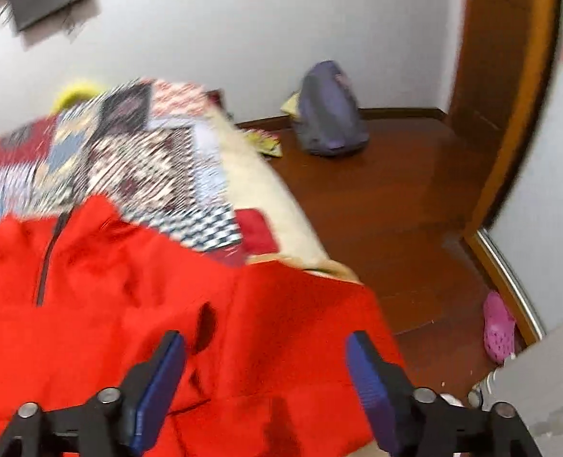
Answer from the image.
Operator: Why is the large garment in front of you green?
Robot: The large garment in front of me is actually red.
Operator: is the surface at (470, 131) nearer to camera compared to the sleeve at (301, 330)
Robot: No
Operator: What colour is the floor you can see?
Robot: Dark reddish brown.
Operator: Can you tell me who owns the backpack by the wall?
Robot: No, I can't tell from the photo.
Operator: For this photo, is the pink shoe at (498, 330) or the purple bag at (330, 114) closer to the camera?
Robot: The pink shoe
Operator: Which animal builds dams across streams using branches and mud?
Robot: The beaver.
